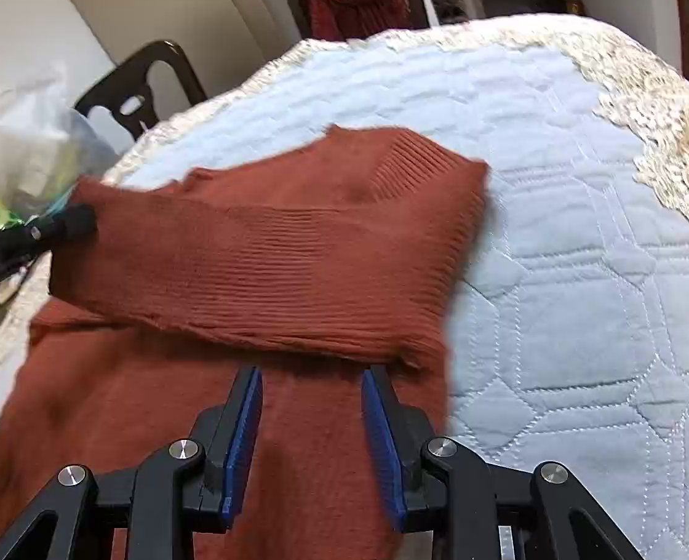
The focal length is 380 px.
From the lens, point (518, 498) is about 67mm away.
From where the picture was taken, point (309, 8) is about 857mm away.
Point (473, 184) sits 170mm from the camera.
